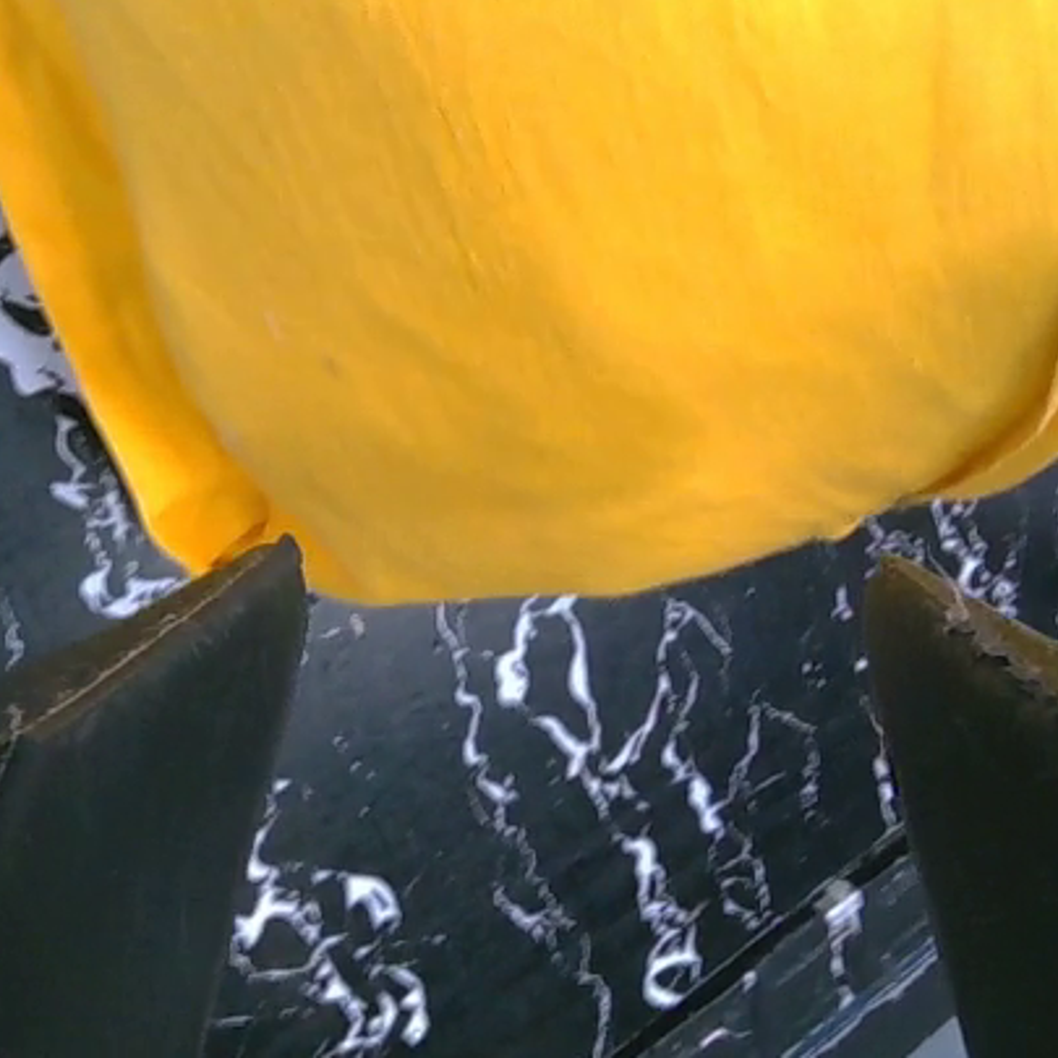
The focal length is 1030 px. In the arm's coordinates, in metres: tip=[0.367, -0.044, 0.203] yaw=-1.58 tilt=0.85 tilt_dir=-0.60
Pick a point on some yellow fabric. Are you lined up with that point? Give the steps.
Yellow fabric: pixel (531, 197)
Where the gripper would land if lowered straight down: (452, 502)
Offset right in the picture ≈ -0.001 m
Offset up in the picture ≈ 0.053 m
Picture right, in the arm's axes = (cos(yaw), sin(yaw)) = (cos(-1.58), sin(-1.58)) = (-0.009, -1.000)
Picture up, in the arm's axes = (-sin(yaw), cos(yaw)) = (1.000, -0.009)
Move = offset right × picture right + offset up × picture up = -0.001 × (-0.009, -1.000) + 0.053 × (1.000, -0.009) = (0.053, 0.001) m
New position = tip + move = (0.367, -0.044) + (0.053, 0.001) = (0.420, -0.043) m
Length of the move = √(0.053² + 0.001²) = 0.053 m
Lined up (within 0.02 m)? 0.053 ≥ 0.02, so no
